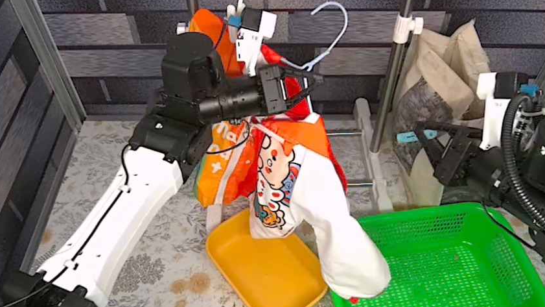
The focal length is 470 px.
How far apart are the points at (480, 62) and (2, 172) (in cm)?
100.6
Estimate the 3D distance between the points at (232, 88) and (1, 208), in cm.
61.7
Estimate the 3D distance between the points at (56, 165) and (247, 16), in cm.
78.4
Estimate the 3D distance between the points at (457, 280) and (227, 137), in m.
0.55
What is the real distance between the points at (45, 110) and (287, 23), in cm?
61.2
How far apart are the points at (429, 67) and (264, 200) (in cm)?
46.2
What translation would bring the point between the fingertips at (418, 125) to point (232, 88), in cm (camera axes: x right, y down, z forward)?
-25.2, -4.8, -1.8
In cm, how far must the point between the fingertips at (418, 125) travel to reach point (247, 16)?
27.5
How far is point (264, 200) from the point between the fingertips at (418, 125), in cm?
29.3
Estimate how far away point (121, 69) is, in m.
1.15
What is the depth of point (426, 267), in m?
0.96
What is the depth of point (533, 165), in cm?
47.6
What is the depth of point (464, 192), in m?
0.98
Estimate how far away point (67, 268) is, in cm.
46.0
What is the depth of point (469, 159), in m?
0.56
